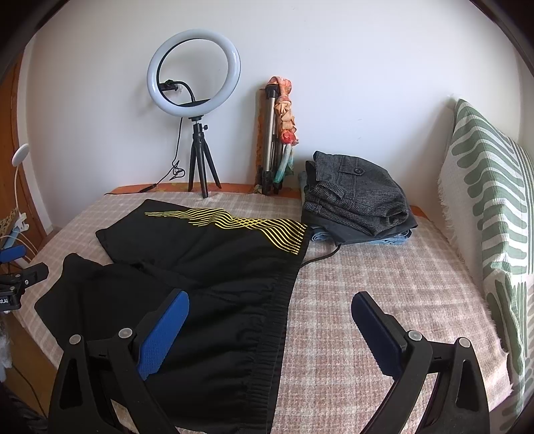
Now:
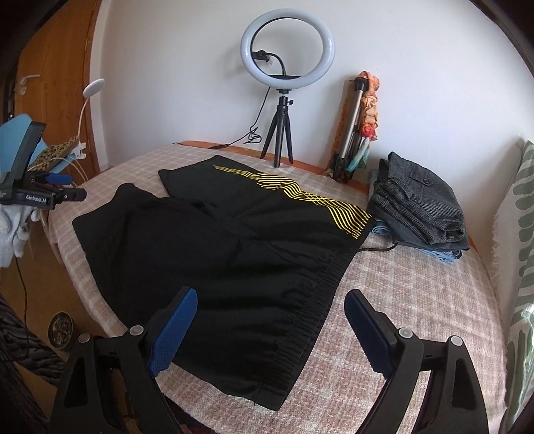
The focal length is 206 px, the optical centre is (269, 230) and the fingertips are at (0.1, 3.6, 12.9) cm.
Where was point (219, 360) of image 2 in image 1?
[198, 412]
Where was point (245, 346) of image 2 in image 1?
[217, 394]
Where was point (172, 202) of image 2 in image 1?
[114, 268]
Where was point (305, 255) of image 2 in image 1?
[247, 291]
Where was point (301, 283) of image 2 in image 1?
[250, 321]
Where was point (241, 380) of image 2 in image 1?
[222, 425]
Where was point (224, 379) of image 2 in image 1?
[208, 428]
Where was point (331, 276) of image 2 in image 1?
[278, 304]
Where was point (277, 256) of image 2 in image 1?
[221, 300]
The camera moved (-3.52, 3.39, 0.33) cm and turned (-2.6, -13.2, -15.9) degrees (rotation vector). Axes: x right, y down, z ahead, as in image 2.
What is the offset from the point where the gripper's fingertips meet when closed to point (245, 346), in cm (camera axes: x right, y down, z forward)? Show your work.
In image 1: (217, 394)
Lens distortion: too large to triangulate
Depth by eye ≈ 17.9 cm
Right of the camera ≈ -2.4 cm
Down from the camera ≈ 11.3 cm
From the fingertips = (right, down, depth) - fingertips = (-2.4, 11.3, 17.9) - (0.1, 3.6, 12.9) = (-2.5, 7.7, 5.0) cm
If I closed now, would that point be between the fingertips? no
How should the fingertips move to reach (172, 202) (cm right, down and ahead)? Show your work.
In image 1: (114, 268)
Lens distortion: too large to triangulate
Depth by eye ≈ 32.2 cm
Right of the camera ≈ -16.5 cm
Down from the camera ≈ -4.9 cm
From the fingertips = (right, down, depth) - fingertips = (-16.5, -4.9, 32.2) - (0.1, 3.6, 12.9) = (-16.6, -8.5, 19.3) cm
If I closed now, would that point be between the fingertips? no
